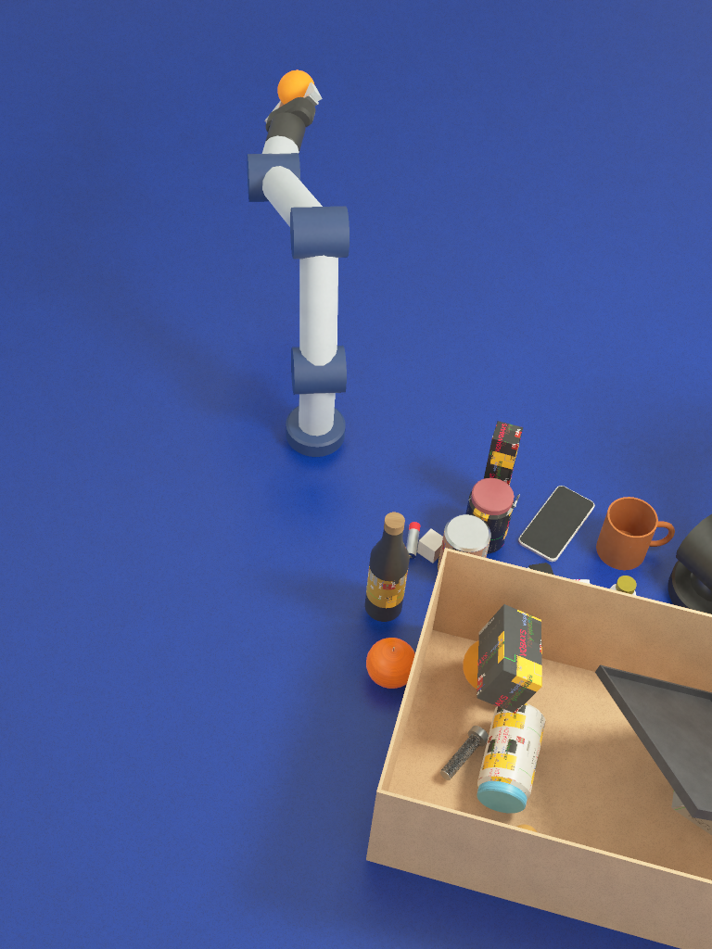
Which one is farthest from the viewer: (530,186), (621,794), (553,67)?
(553,67)

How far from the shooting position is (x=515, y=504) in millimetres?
2281

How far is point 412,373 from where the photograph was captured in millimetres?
2463

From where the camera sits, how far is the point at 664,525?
2.176 meters

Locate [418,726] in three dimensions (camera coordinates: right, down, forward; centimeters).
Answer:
(9.4, 37.9, 200.9)

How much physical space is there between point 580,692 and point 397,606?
0.313 metres

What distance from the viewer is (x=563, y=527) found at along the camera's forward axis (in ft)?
7.384

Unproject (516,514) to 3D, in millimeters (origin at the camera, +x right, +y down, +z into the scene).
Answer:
(274, 69, 2273)

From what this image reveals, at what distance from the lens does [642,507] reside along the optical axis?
2.196m

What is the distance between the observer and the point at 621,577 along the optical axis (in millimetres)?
2083

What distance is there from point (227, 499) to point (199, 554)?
0.121 metres

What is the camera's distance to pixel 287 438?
2333mm

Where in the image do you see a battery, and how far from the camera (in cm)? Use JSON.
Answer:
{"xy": [413, 539], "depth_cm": 220.5}

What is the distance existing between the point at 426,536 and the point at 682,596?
422 mm

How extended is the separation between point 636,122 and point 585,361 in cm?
76.7

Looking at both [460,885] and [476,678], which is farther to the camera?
[476,678]

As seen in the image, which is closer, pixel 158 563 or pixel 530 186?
pixel 158 563

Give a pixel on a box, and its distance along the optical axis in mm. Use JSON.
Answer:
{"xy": [510, 659], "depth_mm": 1867}

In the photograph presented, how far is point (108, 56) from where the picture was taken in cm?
302.1
